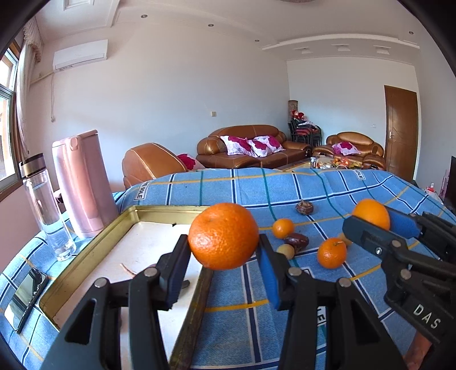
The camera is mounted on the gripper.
Input: Would the pink kettle take up less of the picture if it were relocated to the orange at (224, 235)'s position?
Output: no
Input: If the image were mirrored left-to-right, which side would the orange at (224, 235) be on relative to the pink kettle, left or right?
Output: left
Input: If a divider is placed between the pink kettle and the orange at (224, 235), on which side of it in the image does the pink kettle end up, left or right?
Output: left
